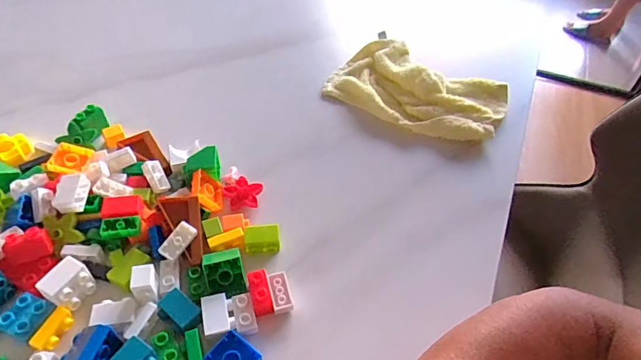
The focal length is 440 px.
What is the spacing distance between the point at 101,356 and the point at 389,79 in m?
0.445

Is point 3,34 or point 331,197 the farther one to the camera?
point 3,34

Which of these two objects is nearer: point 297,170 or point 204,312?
point 204,312

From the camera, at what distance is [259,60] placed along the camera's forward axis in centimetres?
62.4

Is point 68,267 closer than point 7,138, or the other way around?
point 68,267

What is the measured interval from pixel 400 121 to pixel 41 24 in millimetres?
545

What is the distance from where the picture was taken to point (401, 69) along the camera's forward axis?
57.0 cm

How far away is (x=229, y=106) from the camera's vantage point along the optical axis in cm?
57.1

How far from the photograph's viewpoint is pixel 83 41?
2.121ft

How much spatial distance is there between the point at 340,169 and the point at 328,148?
33 millimetres

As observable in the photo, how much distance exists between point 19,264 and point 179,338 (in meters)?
0.156

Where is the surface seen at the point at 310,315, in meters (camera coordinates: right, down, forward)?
(-0.008, 0.113, 0.365)

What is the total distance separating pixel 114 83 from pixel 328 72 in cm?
29.4

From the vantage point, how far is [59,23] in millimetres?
659

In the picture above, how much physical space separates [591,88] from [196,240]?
2060 millimetres

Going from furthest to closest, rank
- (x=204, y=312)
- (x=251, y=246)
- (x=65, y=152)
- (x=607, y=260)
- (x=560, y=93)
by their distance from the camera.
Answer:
(x=560, y=93) > (x=607, y=260) > (x=65, y=152) > (x=251, y=246) > (x=204, y=312)

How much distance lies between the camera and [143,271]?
350 millimetres

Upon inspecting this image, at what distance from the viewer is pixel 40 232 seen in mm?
369

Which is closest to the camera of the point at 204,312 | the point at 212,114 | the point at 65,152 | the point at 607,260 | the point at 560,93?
the point at 204,312

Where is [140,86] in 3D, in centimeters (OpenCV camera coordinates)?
(-24.7, -12.9, 60.2)

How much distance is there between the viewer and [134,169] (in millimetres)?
446

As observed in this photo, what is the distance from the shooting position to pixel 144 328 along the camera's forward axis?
13.34 inches

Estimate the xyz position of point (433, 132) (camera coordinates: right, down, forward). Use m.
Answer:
(0.132, -0.055, 0.514)
